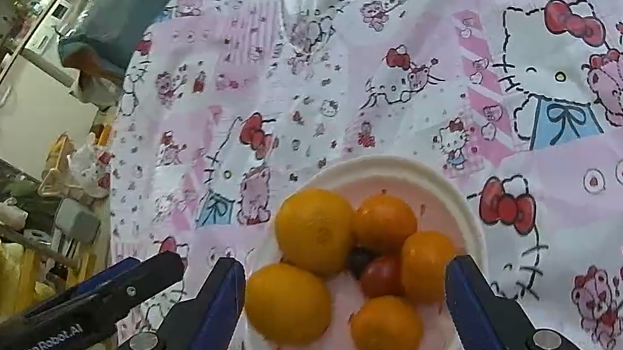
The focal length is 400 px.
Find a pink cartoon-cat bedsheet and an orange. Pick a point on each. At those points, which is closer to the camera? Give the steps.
Pink cartoon-cat bedsheet: pixel (610, 14), depth ≈ 23.7 cm
Orange: pixel (312, 221), depth ≈ 27.2 cm
Depths: 23.7 < 27.2
Closer to the camera: pink cartoon-cat bedsheet
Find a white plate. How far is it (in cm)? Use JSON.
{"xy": [358, 178], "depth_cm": 30.7}
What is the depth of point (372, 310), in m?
0.230
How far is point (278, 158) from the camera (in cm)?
36.8
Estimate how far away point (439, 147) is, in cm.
28.8
